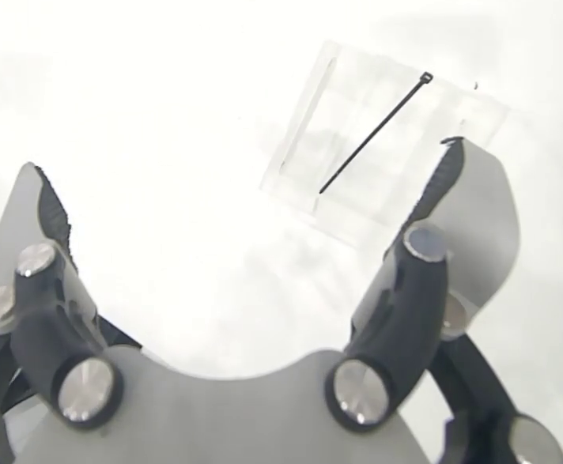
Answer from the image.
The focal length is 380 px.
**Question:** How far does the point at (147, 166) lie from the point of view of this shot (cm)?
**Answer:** 26.5 cm.

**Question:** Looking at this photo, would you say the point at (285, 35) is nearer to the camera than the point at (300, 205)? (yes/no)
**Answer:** Yes.

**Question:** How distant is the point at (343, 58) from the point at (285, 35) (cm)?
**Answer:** 4.0 cm.

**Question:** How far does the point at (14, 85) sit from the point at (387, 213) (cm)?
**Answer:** 32.2 cm.

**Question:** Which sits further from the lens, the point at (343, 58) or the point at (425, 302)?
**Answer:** The point at (343, 58).

